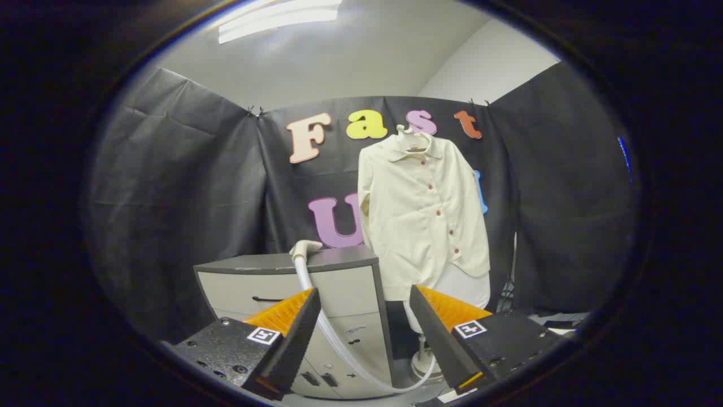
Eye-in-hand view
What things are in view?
Shirt, hose, cabinet, colourful letters, black cloth, gripper jaws, ceiling light
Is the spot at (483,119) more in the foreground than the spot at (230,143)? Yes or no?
No
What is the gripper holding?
The gripper doesn't appear to be holding anything.
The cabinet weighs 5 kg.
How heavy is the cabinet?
5 kg
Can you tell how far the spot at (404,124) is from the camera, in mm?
Around 950 mm
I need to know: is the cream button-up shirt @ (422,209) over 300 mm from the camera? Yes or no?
Yes
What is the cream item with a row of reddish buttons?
A button-up shirt
